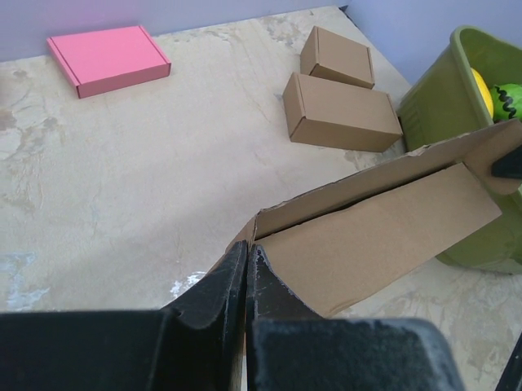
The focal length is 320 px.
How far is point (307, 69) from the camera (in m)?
0.539
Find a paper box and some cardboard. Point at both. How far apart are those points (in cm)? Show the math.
Paper box: pixel (108, 60), depth ≈ 41.0 cm
Cardboard: pixel (332, 114), depth ≈ 47.5 cm
Difference in the image plane ≈ 31.0 cm
Depth difference = 47.5 - 41.0 = 6.5 cm
Distance = √(difference in the image plane² + depth difference²) = √(31.0² + 6.5²) = 31.7 cm
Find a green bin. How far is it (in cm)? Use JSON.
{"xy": [443, 107], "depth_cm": 48.0}
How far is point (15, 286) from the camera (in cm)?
29.1
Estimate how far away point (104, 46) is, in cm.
41.9
